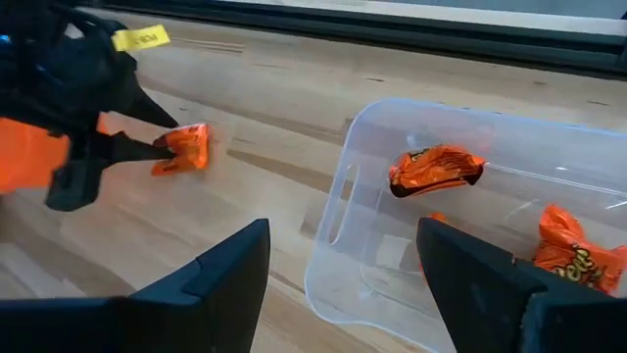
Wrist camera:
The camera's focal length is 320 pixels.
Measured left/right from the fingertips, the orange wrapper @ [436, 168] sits 73 mm right.
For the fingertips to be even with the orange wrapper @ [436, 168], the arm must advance 124 mm.
